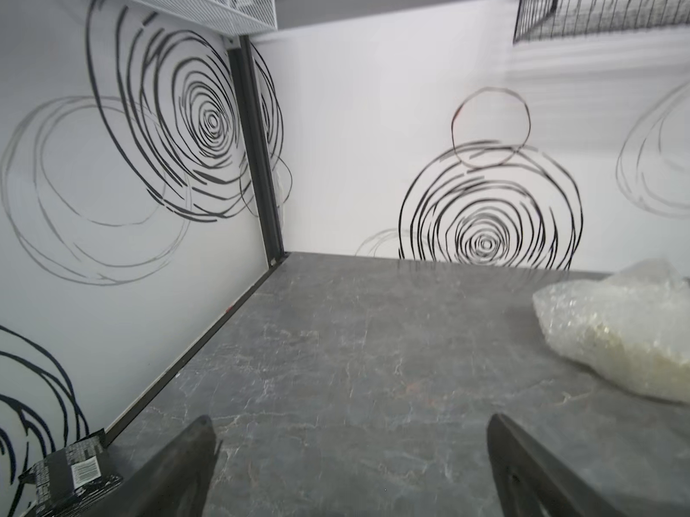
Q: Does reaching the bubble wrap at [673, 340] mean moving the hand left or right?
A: Right
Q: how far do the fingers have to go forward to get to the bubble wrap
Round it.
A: About 12 cm
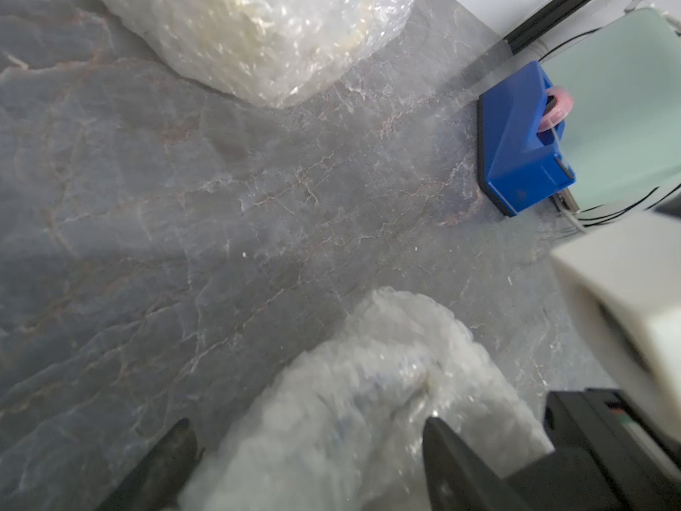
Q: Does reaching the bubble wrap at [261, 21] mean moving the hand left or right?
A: Left
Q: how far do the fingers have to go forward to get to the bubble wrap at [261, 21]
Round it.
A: About 6 cm
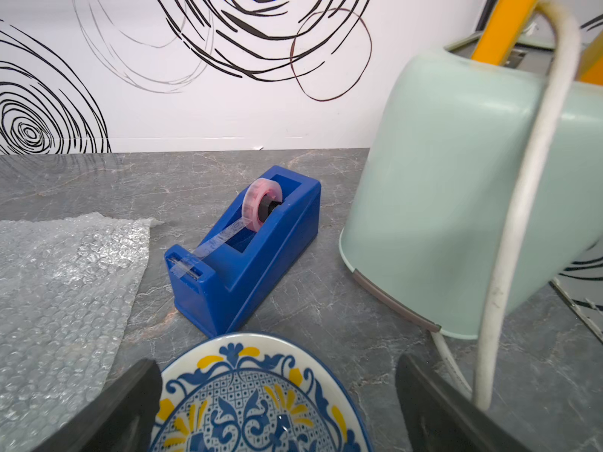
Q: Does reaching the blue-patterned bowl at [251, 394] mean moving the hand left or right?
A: Left
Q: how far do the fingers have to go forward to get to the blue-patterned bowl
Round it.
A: About 3 cm
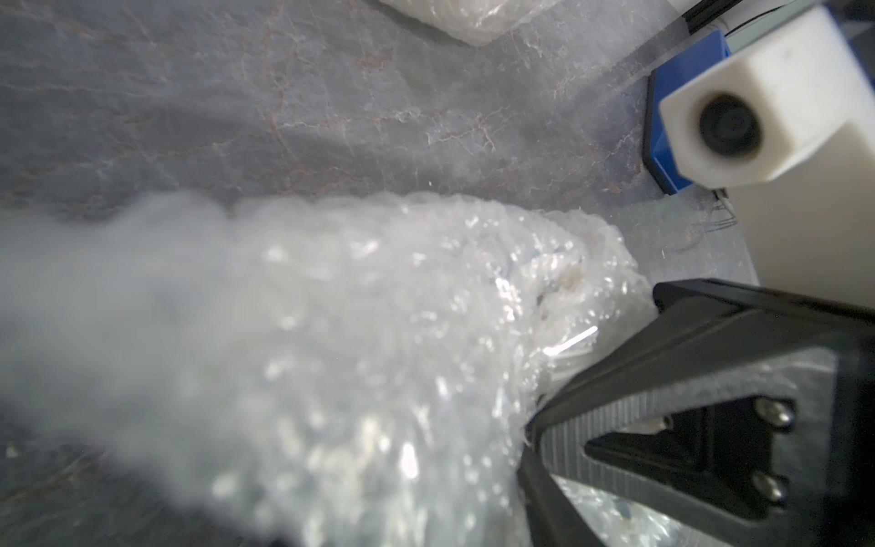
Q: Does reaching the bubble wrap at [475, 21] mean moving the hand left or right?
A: Right
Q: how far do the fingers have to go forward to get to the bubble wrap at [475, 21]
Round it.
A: About 9 cm
